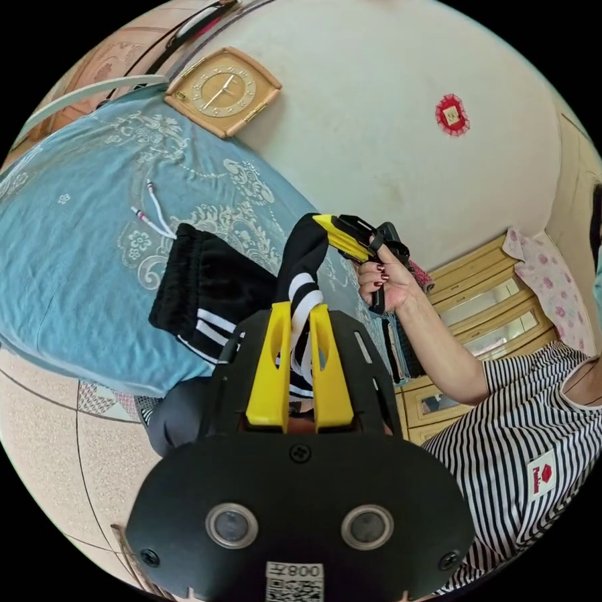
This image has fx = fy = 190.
### Looking at this photo, what's the depth of the spot at (253, 230)?
[A] 47.9 inches
[B] 22.7 inches
[B] 22.7 inches

### What is the distance between the camera and the spot at (172, 275)?
[A] 10.2 inches
[B] 5.2 inches
[A] 10.2 inches

### Tell me the distance between the camera and the spot at (444, 409).
[A] 56.9 inches
[B] 81.1 inches
[A] 56.9 inches

### What is the distance between the camera and the spot at (273, 239)?
[A] 25.7 inches
[B] 12.9 inches
[C] 18.2 inches
[A] 25.7 inches

### How far off is the spot at (422, 217) from whoever took this picture?
[A] 85.1 inches
[B] 54.5 inches
[C] 34.9 inches
[D] 132.8 inches
[B] 54.5 inches

### depth from camera for the spot at (202, 167)
[A] 19.1 inches
[B] 34.4 inches
[C] 61.8 inches
[A] 19.1 inches

### What is the Euclidean distance between the spot at (253, 230) and the spot at (172, 275)?
[A] 25.5 inches
[B] 14.5 inches
[C] 44.8 inches
[B] 14.5 inches

